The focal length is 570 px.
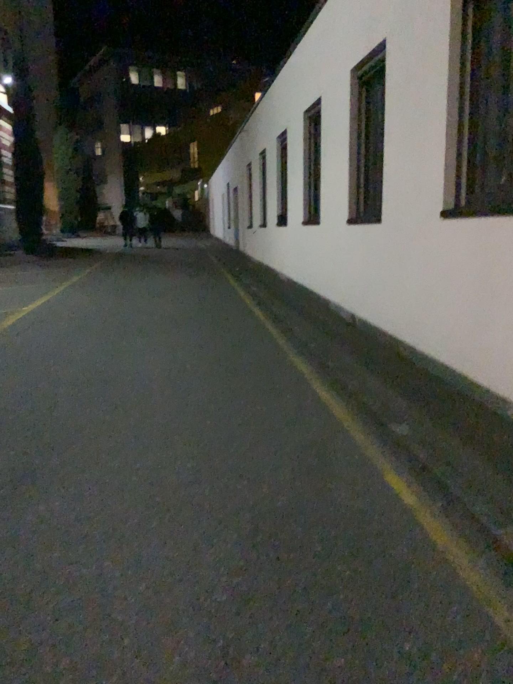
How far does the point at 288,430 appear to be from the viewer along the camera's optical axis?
12.4ft

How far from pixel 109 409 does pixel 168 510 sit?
5.04 feet

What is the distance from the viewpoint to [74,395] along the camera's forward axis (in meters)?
4.34

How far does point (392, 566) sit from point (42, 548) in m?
1.46

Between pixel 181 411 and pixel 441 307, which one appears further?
pixel 441 307

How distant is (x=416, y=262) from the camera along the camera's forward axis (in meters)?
4.86

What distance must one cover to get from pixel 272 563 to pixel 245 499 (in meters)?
0.54

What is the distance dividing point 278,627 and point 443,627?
58cm

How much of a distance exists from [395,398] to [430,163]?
190 cm

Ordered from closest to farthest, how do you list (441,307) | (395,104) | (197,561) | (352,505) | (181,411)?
1. (197,561)
2. (352,505)
3. (181,411)
4. (441,307)
5. (395,104)

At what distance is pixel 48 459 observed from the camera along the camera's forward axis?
128 inches

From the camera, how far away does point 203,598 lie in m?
2.10

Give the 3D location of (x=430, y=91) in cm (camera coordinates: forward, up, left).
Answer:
(444, 190, -136)

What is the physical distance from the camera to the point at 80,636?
74.8 inches

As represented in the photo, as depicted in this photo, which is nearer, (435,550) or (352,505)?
(435,550)

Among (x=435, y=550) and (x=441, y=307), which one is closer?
(x=435, y=550)

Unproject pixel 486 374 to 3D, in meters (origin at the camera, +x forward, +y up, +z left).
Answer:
(3.85, -0.27, -1.56)

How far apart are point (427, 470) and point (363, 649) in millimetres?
1484

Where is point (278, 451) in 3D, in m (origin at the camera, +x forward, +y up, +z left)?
(3.43, -0.71, -0.14)

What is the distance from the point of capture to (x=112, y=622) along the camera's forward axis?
197 centimetres

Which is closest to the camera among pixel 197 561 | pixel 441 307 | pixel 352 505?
pixel 197 561

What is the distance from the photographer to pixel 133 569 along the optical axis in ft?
7.40

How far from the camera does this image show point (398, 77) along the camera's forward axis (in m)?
4.90
